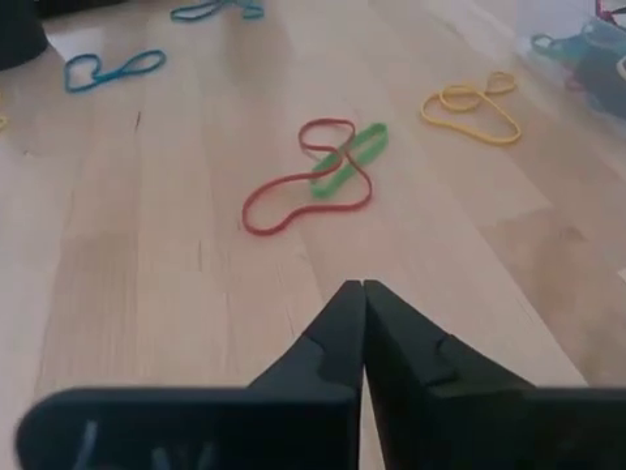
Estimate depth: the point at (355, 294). 3.8 in
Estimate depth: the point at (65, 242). 10.4 in
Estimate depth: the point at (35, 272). 9.9 in
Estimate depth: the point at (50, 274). 9.8 in
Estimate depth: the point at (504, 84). 12.7 in
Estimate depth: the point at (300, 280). 8.8 in
